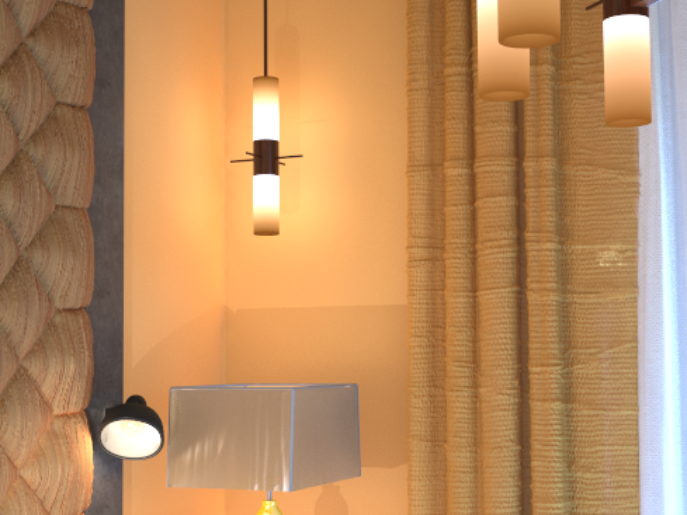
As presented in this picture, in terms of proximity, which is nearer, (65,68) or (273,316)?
(65,68)

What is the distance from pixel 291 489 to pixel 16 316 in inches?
35.8

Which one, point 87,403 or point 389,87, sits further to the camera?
point 389,87

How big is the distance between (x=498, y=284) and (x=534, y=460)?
1.80 ft

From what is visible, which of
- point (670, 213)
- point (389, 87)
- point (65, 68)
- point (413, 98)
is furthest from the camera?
point (389, 87)

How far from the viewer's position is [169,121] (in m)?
4.19

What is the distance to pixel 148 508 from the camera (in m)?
3.98

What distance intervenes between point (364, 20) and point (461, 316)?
1.14 meters

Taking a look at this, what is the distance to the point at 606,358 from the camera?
3739 mm

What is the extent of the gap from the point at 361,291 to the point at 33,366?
127 cm

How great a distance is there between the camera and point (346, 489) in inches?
166

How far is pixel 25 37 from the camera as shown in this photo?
11.3 ft

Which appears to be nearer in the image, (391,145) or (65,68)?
(65,68)

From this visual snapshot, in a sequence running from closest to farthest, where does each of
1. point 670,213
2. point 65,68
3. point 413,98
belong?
point 65,68 → point 670,213 → point 413,98

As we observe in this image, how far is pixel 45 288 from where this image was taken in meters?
3.46

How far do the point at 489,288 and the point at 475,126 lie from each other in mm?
511

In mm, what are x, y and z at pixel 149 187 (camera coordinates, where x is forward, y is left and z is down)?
(4066, 630, -228)

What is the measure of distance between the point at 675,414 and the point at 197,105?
192cm

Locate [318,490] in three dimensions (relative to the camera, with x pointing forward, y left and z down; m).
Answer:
(4.27, 0.09, 0.80)

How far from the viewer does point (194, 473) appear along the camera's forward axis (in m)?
3.67

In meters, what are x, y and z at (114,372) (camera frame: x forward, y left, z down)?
(3.75, 0.69, 0.35)

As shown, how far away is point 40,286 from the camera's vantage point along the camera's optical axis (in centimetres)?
339

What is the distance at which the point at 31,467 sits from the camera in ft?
11.0
